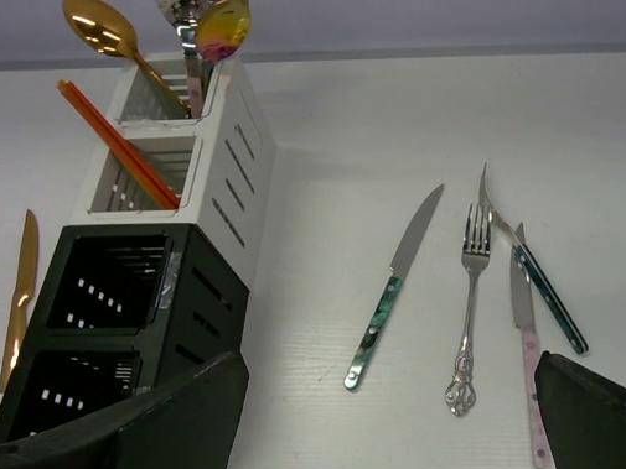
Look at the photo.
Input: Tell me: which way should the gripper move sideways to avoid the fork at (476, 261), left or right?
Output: left
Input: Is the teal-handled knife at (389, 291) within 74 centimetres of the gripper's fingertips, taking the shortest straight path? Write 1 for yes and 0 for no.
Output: 1
